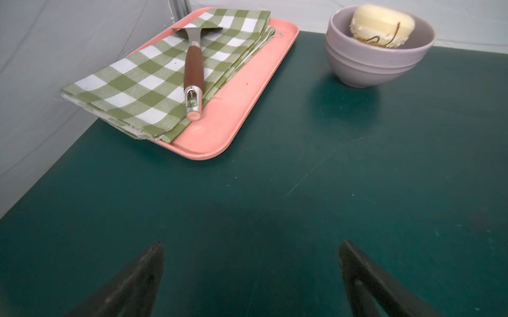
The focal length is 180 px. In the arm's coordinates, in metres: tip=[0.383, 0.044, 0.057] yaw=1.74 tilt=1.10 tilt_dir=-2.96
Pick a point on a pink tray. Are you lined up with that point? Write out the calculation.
Pink tray: pixel (207, 136)
Where the gripper would land if it went straight down: (253, 266)
Offset right in the image ≈ -0.049 m
Offset up in the image ≈ 0.113 m
Image right, in the arm's axes = (cos(yaw), sin(yaw)) = (cos(1.74), sin(1.74)) = (-0.168, 0.986)
Image up, in the arm's axes = (-sin(yaw), cos(yaw)) = (-0.986, -0.168)
Move = offset right × image right + offset up × image up = -0.049 × (-0.168, 0.986) + 0.113 × (-0.986, -0.168) = (-0.103, -0.067) m
New position = tip + move = (0.383, 0.044) + (-0.103, -0.067) = (0.280, -0.023) m
Distance to move = √((-0.103)² + (-0.067)²) = 0.123 m
Lined up (within 0.02 m)? 0.123 ≥ 0.02, so no
